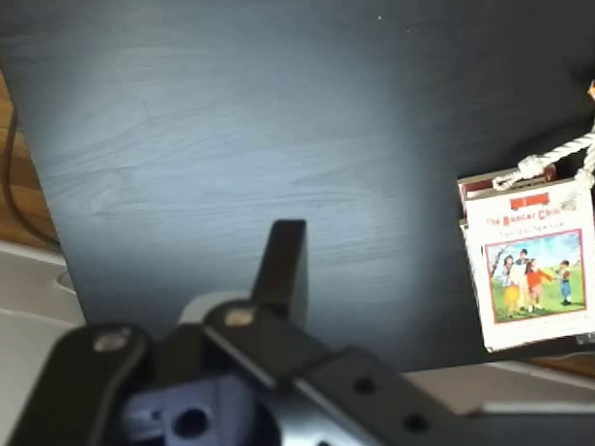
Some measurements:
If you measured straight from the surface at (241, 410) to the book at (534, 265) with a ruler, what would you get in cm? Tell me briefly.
approx 70.6 cm

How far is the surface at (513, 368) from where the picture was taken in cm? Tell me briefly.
Approximately 151.3 cm.

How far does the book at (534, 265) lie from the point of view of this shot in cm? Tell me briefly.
Roughly 77.0 cm from the viewpoint.

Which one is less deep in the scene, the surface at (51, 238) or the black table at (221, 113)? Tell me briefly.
Pretty sure it's the black table at (221, 113).

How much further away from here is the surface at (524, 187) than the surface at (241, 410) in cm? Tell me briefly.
My estimate is 62.4 cm.

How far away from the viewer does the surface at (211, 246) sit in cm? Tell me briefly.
Maybe 83.8 cm.

